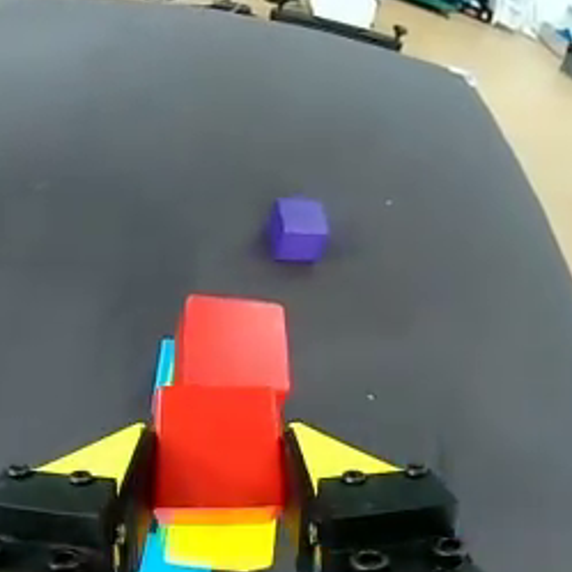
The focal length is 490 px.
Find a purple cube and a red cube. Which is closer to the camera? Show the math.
Purple cube: pixel (299, 219), depth ≈ 30.4 cm
Red cube: pixel (217, 430), depth ≈ 10.2 cm
Compare the depths: 10.2 < 30.4
Answer: red cube
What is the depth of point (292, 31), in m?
0.563
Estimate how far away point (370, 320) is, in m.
0.300
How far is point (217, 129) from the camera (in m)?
0.398
